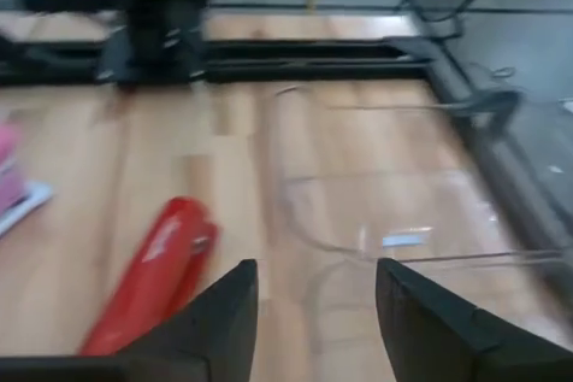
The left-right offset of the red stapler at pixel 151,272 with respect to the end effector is four inches to the left.
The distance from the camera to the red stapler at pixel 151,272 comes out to eleven inches.
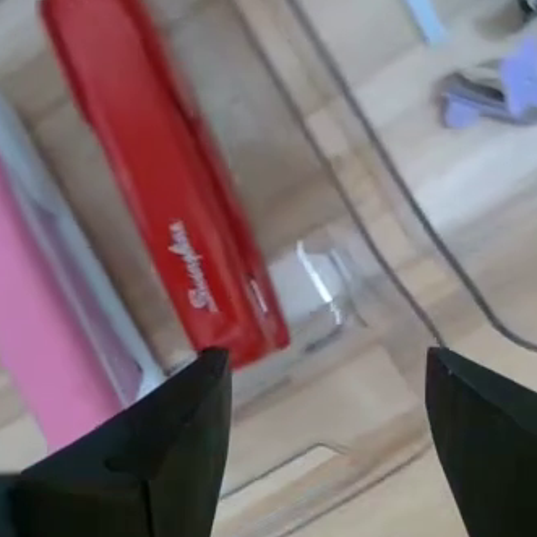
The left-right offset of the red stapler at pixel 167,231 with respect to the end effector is two inches to the left.
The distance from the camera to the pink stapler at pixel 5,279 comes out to eight inches.
